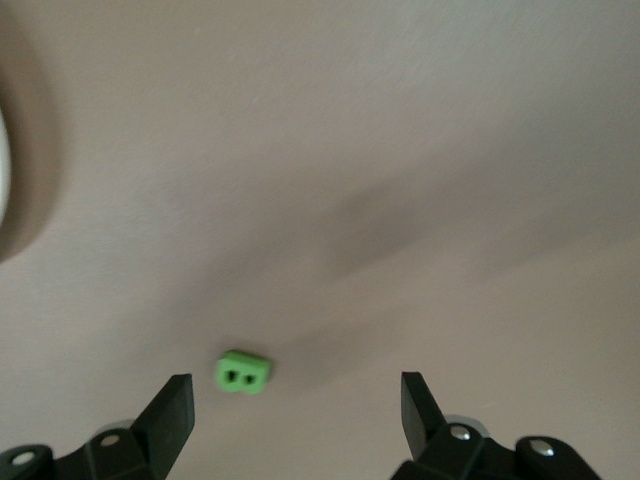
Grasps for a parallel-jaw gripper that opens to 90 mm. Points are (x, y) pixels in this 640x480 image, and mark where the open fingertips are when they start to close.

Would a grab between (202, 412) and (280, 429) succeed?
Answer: No

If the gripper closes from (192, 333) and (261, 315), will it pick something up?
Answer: No

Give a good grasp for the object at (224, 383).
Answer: [[240, 398], [248, 339]]

